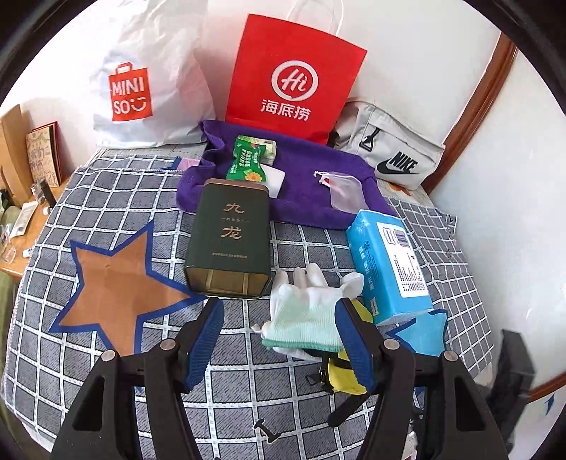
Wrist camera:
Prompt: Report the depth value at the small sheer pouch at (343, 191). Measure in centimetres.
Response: 38.5

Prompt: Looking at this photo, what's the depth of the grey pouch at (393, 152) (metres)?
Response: 0.431

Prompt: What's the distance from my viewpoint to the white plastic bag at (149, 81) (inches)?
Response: 8.0

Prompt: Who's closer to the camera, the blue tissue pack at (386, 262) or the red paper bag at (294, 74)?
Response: blue tissue pack

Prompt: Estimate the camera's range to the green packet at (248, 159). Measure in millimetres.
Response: 316

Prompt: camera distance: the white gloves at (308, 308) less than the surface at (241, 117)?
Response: Yes.

